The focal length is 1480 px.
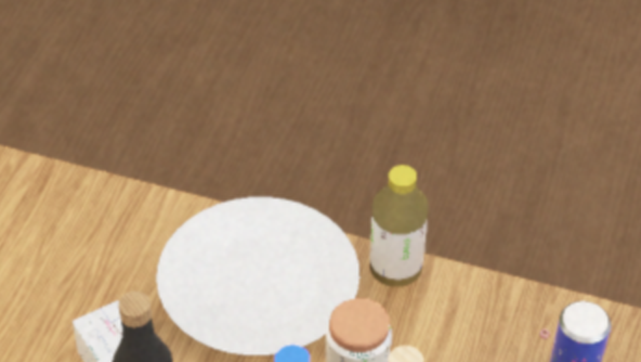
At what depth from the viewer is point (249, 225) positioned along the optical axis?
5.741 feet

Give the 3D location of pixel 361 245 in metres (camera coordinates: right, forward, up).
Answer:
(0.048, 1.743, -0.077)

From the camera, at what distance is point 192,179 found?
2.68 meters

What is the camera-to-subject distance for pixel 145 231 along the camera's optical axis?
1755 mm

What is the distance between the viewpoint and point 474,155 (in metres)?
2.72

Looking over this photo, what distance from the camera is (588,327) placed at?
1498 millimetres

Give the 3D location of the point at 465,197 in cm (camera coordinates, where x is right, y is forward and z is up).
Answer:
(26.0, 265.1, -3.0)

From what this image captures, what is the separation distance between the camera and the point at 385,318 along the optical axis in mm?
1507

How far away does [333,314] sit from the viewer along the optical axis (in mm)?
1510

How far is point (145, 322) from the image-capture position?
139.6 cm

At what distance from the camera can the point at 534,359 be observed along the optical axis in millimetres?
1634
